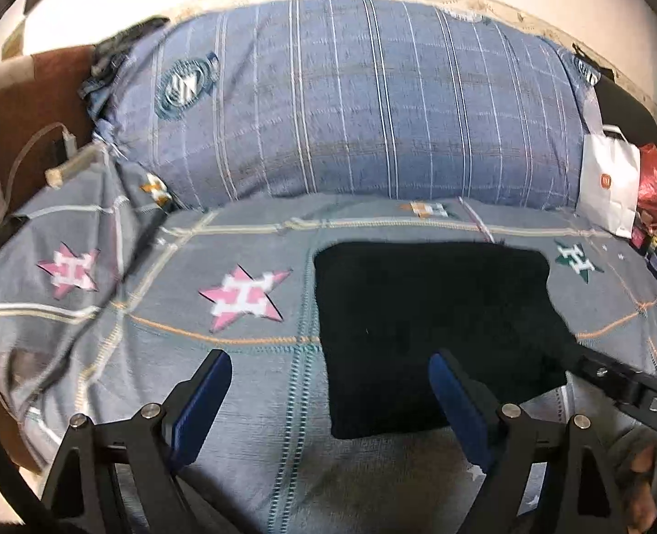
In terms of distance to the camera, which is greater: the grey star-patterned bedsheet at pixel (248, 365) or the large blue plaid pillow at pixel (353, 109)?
the large blue plaid pillow
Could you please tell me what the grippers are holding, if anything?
The grippers don't appear to be holding anything.
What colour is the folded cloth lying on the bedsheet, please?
The folded cloth is black.
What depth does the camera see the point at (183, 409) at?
7 cm
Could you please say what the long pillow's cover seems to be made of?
Woven fabric
